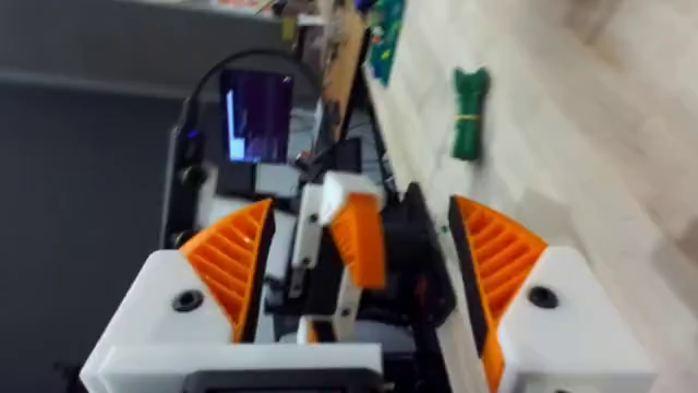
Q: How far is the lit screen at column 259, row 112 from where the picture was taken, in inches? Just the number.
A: 88.7
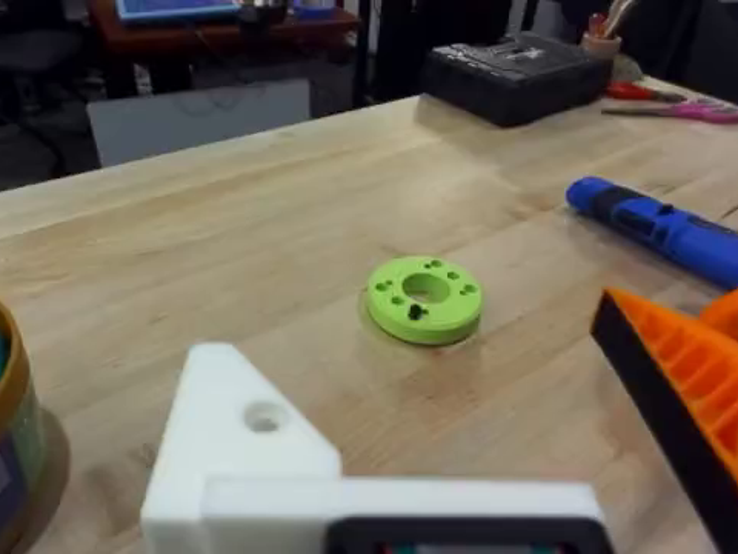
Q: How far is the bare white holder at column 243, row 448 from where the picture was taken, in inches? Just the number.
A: 5.7
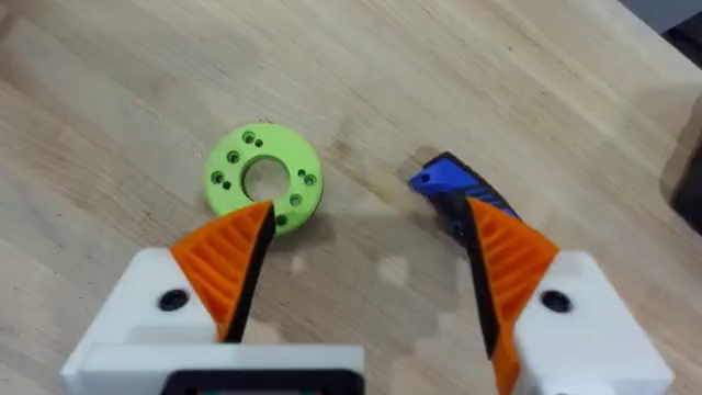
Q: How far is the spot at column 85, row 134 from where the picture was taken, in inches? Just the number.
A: 12.1
